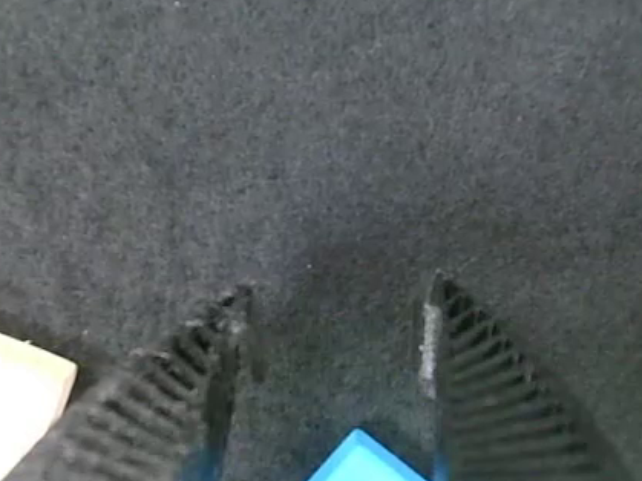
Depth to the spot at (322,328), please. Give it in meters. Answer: 0.137m.
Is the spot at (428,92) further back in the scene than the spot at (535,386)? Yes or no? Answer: Yes.
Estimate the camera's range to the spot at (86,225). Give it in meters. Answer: 0.133m.
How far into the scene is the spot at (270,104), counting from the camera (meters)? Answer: 0.127m.
